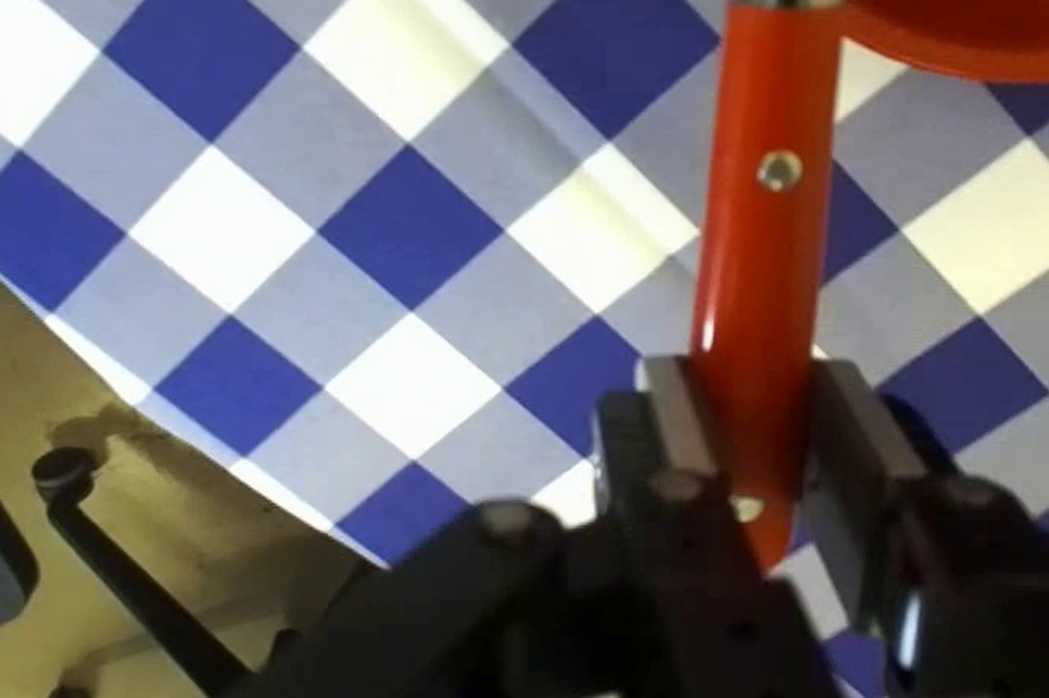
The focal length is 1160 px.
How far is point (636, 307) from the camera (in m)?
0.375
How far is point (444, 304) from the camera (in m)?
0.379
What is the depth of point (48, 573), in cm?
158.2
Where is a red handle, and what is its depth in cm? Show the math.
Location: (780, 43)
Endpoints: (700, 278), (820, 289)
Size in pixels = √((820 - 700)² + (289 - 278)²) = 121 px
Actual size ≈ 1.6 cm
Distance from the camera = focal length × actual size / size in pixels = 1160 × 1.6 / 121 = 15.3 cm
